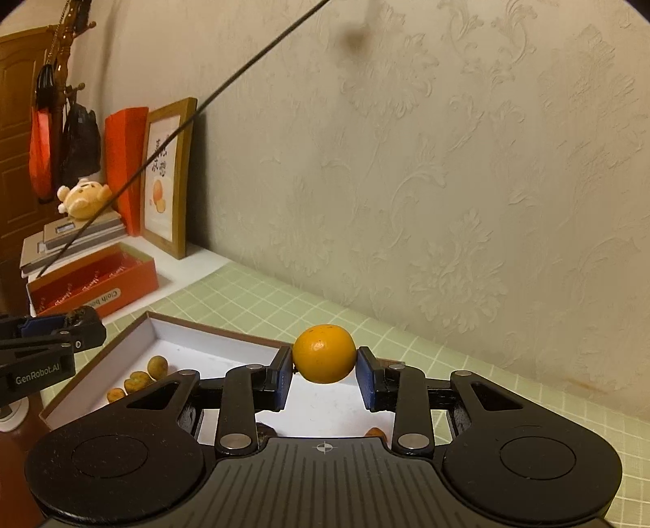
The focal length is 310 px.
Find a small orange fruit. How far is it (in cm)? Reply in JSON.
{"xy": [323, 351], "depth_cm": 13.2}
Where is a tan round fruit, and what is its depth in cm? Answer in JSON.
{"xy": [157, 367], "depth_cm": 29.6}
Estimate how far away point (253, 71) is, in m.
0.427
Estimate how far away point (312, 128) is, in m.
0.409
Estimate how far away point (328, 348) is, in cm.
13.2
